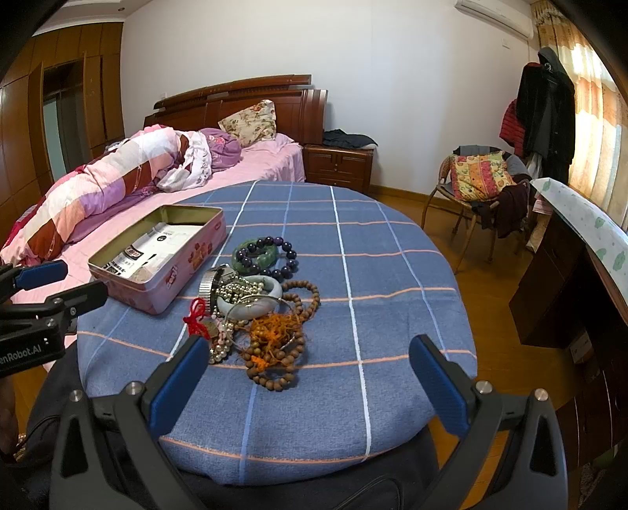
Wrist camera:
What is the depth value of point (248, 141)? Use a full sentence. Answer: The z-distance from the camera to point (248, 141) is 1.58 m.
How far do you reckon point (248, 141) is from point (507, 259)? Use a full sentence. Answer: The distance from point (248, 141) to point (507, 259) is 2.18 m.
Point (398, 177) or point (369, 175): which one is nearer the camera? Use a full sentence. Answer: In this photo, of point (398, 177) and point (369, 175), the one closer to the camera is point (369, 175).
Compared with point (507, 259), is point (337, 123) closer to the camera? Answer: no
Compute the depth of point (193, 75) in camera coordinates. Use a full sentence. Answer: Point (193, 75) has a depth from the camera of 1.68 m.
